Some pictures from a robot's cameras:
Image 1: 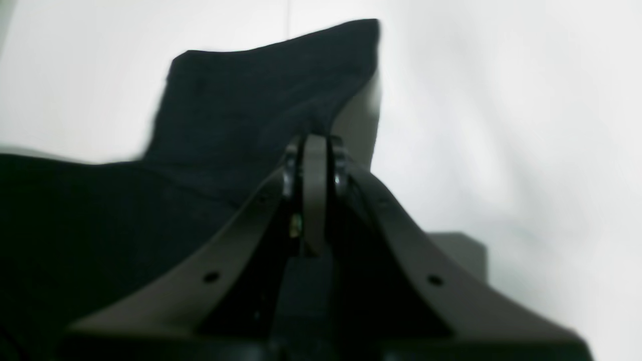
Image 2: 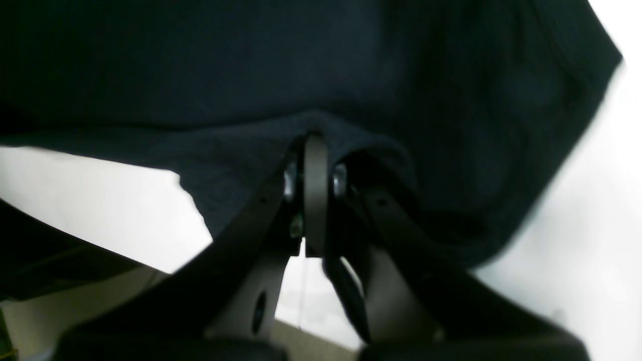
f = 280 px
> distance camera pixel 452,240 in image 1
18.1 cm
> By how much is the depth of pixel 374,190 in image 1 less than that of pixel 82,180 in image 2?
20.3 cm
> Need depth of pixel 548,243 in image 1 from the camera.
16.9 cm
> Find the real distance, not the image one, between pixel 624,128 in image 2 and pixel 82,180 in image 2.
44.7 cm
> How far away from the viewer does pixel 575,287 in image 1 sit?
16.2 cm
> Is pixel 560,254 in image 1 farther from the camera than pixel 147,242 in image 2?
No
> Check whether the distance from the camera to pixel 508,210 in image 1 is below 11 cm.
No
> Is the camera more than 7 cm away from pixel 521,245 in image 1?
Yes
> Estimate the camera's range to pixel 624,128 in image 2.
14.8 cm
